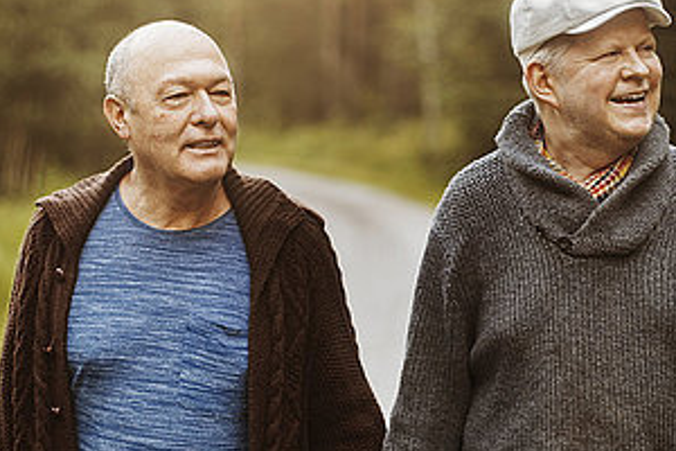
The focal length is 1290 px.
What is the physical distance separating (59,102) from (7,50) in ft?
5.26

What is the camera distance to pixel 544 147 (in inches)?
117

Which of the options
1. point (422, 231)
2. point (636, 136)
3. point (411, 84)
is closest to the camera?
point (636, 136)

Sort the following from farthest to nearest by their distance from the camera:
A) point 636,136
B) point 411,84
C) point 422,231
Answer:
point 411,84 → point 422,231 → point 636,136

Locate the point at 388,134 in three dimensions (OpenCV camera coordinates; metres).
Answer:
(1.55, -2.79, 39.49)

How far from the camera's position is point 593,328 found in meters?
2.69

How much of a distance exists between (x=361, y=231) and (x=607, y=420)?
15.0 m

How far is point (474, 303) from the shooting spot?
9.43ft

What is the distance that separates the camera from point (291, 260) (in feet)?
9.52

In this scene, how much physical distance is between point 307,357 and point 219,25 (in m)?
28.8

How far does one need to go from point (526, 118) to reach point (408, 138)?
3273cm

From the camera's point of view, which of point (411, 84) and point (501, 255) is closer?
point (501, 255)

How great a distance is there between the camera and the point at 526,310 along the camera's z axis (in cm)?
274

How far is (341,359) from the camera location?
9.79 feet

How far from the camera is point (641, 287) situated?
8.84 ft

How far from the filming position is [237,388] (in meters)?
2.81

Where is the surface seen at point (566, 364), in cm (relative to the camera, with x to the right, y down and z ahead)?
(48, 29, 270)

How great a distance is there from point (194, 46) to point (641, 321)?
113 cm

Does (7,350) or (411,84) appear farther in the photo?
(411,84)

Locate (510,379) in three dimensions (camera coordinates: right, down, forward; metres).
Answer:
(0.37, 0.33, 2.79)

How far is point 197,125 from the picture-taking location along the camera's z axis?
9.23ft

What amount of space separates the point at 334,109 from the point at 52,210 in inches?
1736
